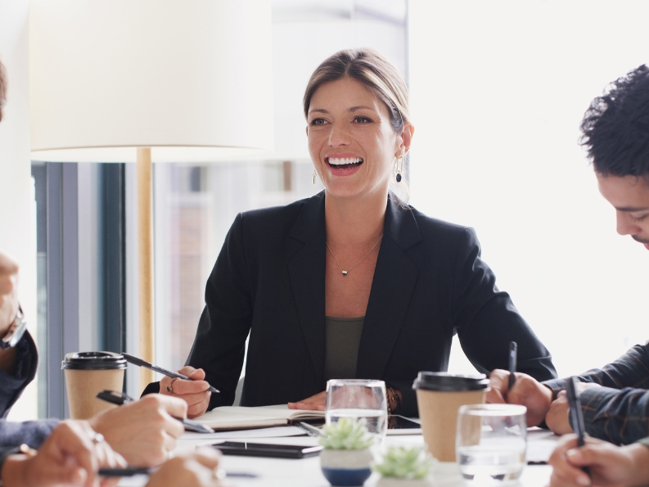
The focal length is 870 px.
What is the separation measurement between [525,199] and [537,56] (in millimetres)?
554

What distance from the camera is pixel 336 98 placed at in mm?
2404

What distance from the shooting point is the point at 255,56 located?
2.61m

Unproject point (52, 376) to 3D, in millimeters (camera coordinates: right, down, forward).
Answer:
(-991, 487, 3193)

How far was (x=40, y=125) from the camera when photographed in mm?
2544

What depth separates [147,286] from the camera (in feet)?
9.34

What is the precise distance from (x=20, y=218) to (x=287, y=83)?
4.46 feet

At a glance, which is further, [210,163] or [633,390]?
[210,163]

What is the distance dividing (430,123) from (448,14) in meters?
0.42

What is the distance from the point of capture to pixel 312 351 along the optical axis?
2.23 metres

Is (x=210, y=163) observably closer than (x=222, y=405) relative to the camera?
No

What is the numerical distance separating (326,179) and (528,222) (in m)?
1.29

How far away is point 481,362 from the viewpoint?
2.23 metres

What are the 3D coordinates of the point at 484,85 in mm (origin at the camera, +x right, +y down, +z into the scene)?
(620, -613, 3405)

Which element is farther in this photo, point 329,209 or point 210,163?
point 210,163

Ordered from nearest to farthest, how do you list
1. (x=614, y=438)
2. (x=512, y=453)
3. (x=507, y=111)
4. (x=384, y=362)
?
1. (x=512, y=453)
2. (x=614, y=438)
3. (x=384, y=362)
4. (x=507, y=111)

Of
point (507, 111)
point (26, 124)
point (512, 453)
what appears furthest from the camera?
point (507, 111)

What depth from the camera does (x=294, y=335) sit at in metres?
2.27

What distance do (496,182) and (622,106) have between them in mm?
1680

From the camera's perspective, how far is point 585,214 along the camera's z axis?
3.37m

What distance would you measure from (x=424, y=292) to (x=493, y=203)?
1.25m

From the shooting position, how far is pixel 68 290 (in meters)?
3.33

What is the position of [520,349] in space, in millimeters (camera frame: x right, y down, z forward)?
(474, 258, 2105)
